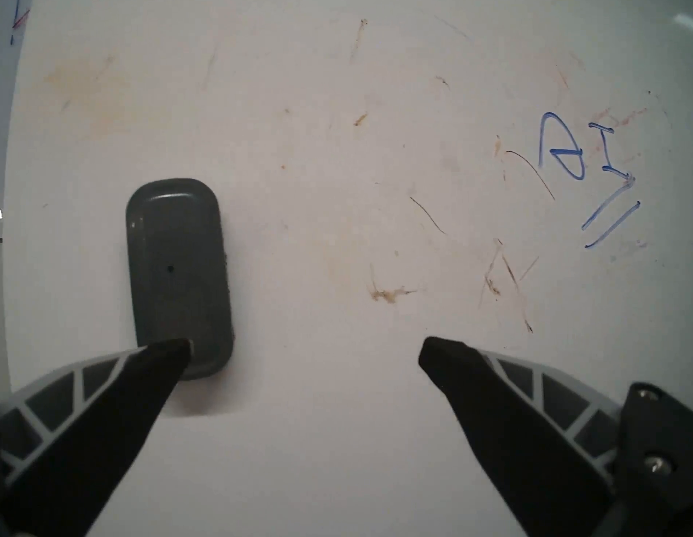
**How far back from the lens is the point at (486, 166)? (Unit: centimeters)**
29.0 cm.

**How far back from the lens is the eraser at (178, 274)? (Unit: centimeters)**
21.4 cm.

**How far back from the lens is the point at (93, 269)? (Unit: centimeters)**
22.3 cm.

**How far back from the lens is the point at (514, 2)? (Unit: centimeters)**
30.8 cm.

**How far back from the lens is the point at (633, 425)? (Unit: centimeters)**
6.1 cm.

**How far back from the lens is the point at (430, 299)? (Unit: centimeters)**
27.6 cm.

